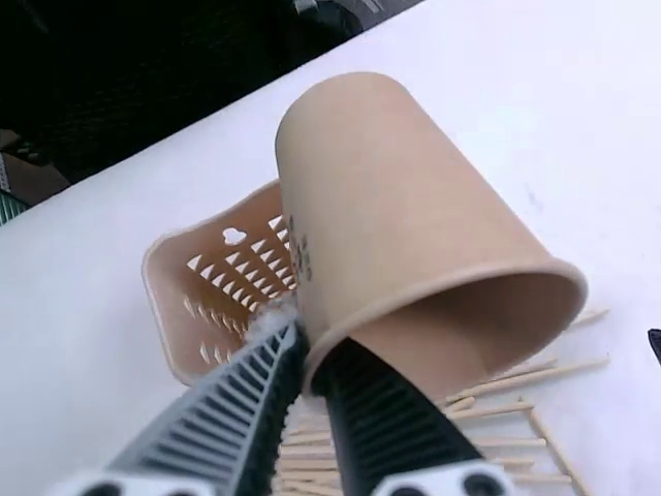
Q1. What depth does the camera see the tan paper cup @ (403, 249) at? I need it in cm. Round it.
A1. 11 centimeters

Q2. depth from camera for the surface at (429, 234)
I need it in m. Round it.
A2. 0.11 meters

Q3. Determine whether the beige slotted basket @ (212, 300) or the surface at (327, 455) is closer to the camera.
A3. the beige slotted basket @ (212, 300)

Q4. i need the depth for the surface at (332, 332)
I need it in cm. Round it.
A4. 11 centimeters

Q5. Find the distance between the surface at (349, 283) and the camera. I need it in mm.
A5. 110 millimeters

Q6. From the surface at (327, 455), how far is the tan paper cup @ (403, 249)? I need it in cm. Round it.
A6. 24 centimeters

